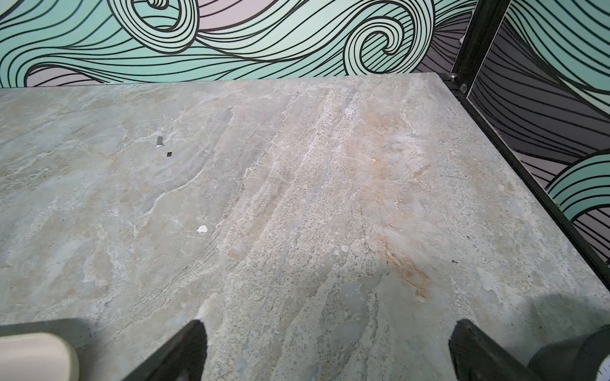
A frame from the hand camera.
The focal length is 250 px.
Query: Point [284, 304] — depth? (in inches) Answer in a sentence.
Result: Relative to the camera, point [284, 304] sits at a depth of 7.0 inches.
Query: What's the depth of point [203, 126] in this frame? (in inches) Answer in a sentence.
Result: The image puts point [203, 126] at a depth of 12.5 inches.
Query: Is the camera closer to point [290, 40] than to point [313, 191]? Reply YES or NO.
Result: NO
Query: Tell me by how much point [411, 125] is farther from the camera than point [607, 297]. (in inches) Answer in a sentence.
Result: From the camera, point [411, 125] is more distant than point [607, 297] by 5.5 inches.
